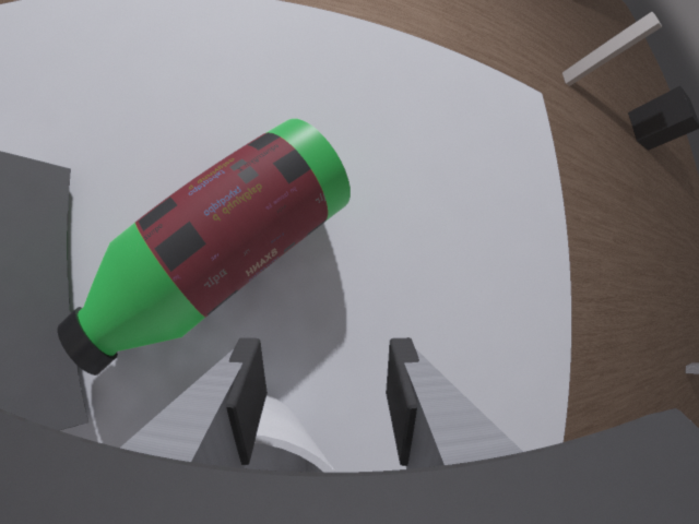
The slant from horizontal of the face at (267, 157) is 19 degrees.
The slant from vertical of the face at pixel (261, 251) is 37 degrees.
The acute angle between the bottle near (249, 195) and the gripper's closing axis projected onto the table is 40 degrees.
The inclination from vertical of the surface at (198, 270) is 62 degrees.
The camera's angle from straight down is 21 degrees.
